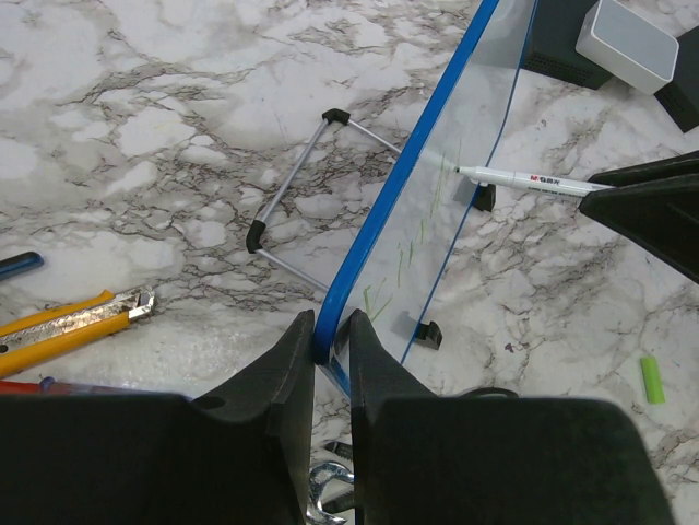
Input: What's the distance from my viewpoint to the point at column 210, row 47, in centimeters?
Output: 37.4
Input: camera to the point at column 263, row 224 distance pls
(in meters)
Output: 0.337
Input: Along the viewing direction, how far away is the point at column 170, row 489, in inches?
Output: 1.5
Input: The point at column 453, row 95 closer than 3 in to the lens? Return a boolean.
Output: false
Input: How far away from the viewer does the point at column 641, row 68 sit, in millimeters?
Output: 439
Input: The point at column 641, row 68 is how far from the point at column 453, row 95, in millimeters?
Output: 404
